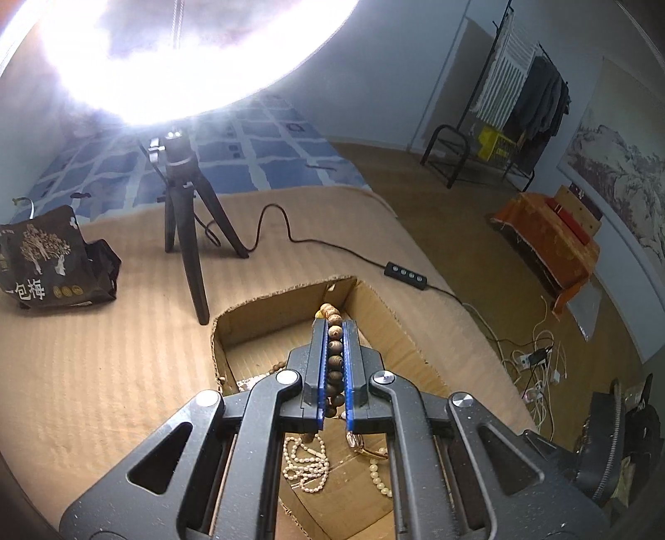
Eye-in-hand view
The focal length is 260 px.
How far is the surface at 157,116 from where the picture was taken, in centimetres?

It's 14.0 centimetres away.

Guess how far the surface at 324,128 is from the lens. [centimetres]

I'd estimate 151.7 centimetres.

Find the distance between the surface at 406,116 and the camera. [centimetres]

The camera is 165.0 centimetres from the surface at 406,116.

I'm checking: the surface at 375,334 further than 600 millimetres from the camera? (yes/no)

no

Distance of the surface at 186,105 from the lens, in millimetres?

The surface at 186,105 sits about 144 millimetres away.

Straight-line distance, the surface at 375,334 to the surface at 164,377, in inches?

About 9.3 inches, straight-line.

